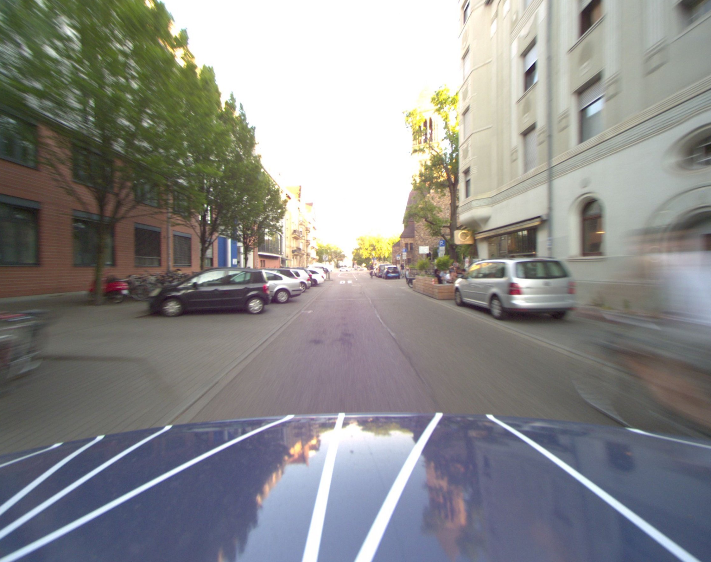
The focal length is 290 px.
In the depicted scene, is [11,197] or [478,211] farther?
[478,211]

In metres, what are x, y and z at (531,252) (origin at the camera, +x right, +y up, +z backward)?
(11.71, 1.91, -19.79)

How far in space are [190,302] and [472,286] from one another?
874 cm

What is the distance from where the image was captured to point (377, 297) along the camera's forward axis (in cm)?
1547

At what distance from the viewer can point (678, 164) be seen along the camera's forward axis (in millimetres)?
7274

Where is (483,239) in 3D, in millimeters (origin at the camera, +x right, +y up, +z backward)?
(7425, 2439, -17147)

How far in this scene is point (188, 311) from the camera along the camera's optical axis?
8.74 m

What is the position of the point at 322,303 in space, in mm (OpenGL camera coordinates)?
(-1555, -1032, -13330)

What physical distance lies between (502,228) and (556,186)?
12.1 feet

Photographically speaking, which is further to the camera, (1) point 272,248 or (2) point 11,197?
(1) point 272,248

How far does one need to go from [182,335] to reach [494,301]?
26.7 feet

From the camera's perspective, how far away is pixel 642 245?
26.3 ft

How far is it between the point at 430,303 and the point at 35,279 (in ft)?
51.4

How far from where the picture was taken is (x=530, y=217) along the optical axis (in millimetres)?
12730

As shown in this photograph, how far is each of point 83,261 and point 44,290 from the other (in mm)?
2236

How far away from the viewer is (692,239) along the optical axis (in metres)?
7.20

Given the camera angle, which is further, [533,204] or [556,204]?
[533,204]

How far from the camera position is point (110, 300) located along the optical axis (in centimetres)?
991

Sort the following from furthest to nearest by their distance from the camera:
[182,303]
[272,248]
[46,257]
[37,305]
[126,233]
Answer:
[272,248]
[126,233]
[46,257]
[37,305]
[182,303]

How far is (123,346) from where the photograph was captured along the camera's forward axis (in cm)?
583

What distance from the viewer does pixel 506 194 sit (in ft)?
47.5

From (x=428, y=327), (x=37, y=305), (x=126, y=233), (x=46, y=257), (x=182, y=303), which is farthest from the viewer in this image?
(x=126, y=233)

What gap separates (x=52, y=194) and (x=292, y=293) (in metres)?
10.5
